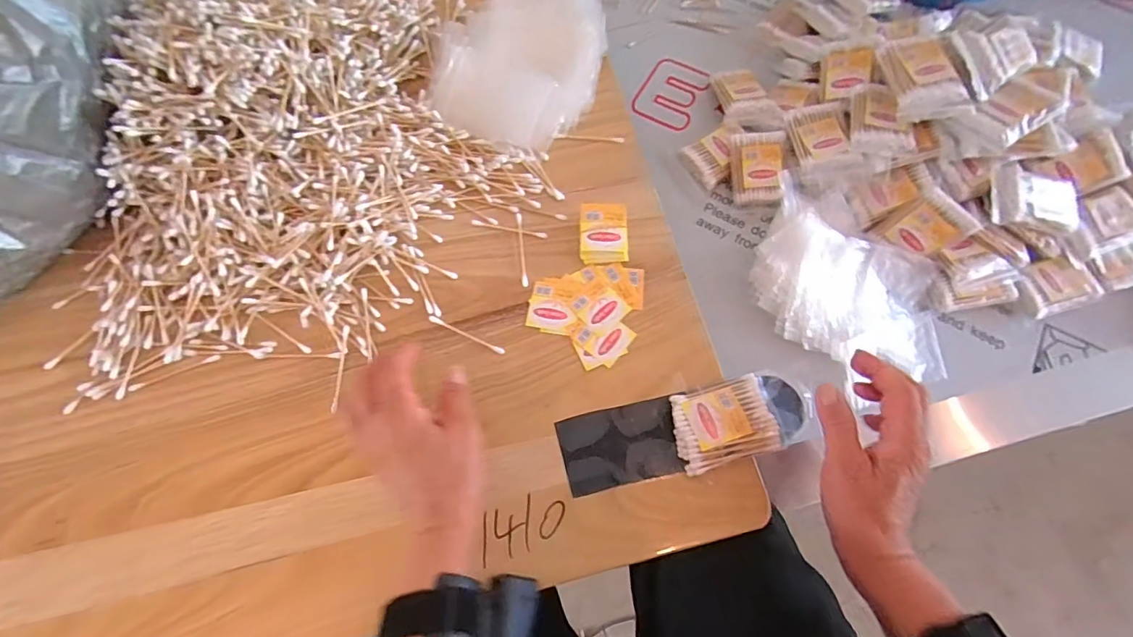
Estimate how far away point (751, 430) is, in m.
0.383
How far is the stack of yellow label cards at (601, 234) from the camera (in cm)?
43.8
